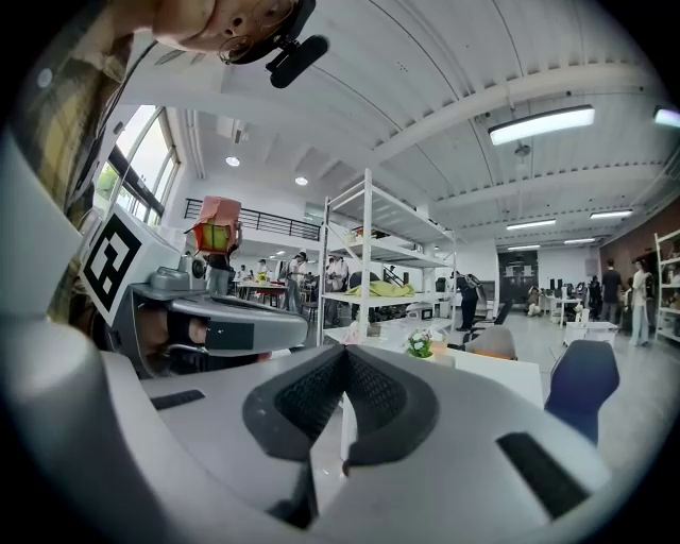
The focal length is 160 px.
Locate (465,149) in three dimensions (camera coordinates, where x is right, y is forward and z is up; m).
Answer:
(1.588, 1.498, 1.523)

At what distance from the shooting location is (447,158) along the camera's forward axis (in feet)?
5.789

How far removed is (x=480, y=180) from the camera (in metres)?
1.975

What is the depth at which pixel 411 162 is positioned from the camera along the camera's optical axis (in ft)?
6.525

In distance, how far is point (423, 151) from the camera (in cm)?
173.9

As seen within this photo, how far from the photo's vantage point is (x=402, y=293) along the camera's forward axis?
1385 millimetres

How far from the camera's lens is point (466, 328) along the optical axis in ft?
10.013

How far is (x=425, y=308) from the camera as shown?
2090 mm

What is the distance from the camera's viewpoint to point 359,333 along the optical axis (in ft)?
3.356

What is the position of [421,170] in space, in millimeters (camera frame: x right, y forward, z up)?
(1207, 2138, 1492)

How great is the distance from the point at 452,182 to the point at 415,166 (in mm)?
780

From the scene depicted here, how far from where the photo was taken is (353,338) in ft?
3.865

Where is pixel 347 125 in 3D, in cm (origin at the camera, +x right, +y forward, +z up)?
(4.9, 152.3, 164.6)
